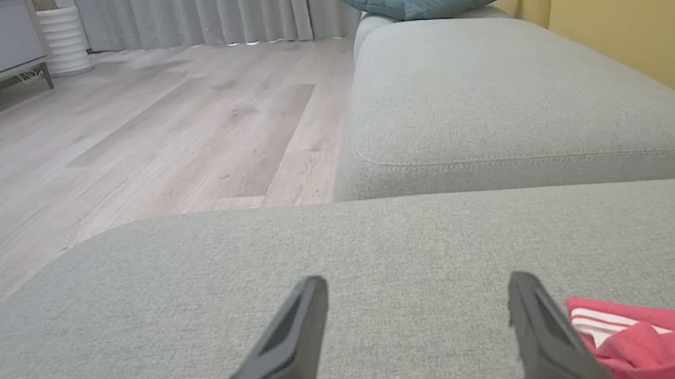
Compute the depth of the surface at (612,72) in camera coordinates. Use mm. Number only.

764

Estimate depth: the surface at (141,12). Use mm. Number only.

3734

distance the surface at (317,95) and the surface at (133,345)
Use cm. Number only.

199.2

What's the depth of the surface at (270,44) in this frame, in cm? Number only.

360.7

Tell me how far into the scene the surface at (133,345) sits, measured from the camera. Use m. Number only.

0.275

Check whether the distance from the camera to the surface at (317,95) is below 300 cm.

Yes.

